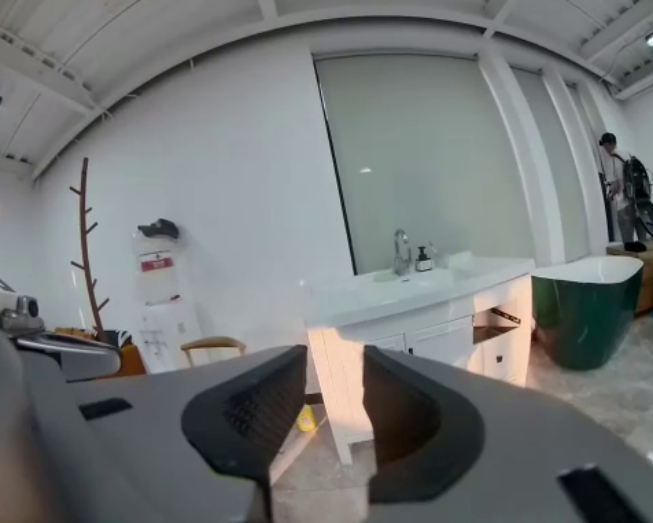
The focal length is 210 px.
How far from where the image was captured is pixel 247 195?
1.196 m

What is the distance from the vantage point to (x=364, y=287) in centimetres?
110.7

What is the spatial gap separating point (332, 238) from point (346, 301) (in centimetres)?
43.1

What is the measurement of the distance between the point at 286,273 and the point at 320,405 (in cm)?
83.0

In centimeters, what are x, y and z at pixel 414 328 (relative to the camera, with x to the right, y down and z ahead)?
(32.4, 25.3, 71.3)

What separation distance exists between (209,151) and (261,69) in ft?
2.494

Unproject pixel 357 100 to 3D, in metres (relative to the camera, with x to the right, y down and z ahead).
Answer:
(0.225, -1.234, 1.318)

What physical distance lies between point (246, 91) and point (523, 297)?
2.082 meters

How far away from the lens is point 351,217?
1.343 meters

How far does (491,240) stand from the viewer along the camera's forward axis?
4.391 ft

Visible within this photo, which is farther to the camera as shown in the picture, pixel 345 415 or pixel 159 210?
pixel 159 210

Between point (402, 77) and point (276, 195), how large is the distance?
1.497 metres

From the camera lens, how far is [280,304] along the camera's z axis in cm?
121.2

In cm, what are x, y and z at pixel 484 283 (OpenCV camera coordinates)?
(62.9, 9.8, 69.8)

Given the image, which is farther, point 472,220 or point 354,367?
point 472,220

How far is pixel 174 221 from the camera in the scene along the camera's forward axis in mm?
1217

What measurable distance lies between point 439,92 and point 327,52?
3.378ft

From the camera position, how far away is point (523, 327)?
28.25 inches

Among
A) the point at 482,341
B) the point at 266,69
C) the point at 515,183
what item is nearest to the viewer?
the point at 482,341

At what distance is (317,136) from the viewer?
1.172m

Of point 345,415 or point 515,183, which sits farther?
point 515,183

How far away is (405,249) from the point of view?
115.6cm

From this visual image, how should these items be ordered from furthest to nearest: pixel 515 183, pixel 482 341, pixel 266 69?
pixel 515 183, pixel 266 69, pixel 482 341
